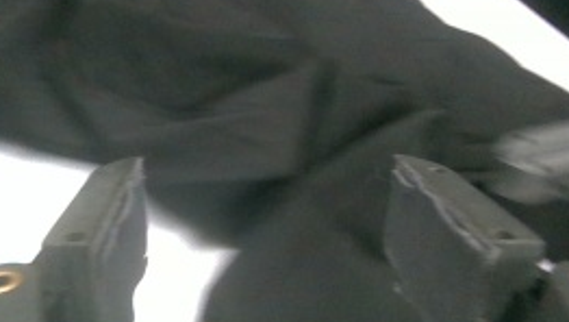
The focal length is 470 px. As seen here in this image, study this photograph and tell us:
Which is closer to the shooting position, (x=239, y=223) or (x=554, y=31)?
(x=239, y=223)

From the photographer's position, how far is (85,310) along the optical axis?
0.069 meters

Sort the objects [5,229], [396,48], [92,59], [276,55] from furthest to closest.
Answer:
1. [396,48]
2. [276,55]
3. [92,59]
4. [5,229]

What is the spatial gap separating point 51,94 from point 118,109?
25mm

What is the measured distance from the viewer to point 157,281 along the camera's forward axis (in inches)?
6.24

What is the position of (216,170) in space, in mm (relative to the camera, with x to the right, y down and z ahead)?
(-24, 3, 161)

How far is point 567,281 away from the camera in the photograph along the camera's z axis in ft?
0.225

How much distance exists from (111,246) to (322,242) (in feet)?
0.408

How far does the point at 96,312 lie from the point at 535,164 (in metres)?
0.181

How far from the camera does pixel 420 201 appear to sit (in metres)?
0.091

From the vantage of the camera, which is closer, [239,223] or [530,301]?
[530,301]

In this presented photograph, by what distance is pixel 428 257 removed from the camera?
8.7cm

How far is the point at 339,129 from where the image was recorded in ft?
0.667

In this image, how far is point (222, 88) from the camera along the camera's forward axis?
0.212m

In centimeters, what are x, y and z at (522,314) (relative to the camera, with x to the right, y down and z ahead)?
(3.4, 2.2, 7.2)

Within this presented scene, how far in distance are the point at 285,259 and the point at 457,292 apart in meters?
0.109

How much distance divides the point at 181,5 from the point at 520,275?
200 millimetres

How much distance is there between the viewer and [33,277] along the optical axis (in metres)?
0.065

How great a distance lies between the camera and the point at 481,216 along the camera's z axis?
8.0 cm

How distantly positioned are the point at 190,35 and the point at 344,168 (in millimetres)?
87

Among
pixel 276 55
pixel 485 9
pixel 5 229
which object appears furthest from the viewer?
pixel 485 9

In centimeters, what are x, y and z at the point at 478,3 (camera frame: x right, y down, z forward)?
(16.4, -13.5, 42.8)

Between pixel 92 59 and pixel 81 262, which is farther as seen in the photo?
pixel 92 59
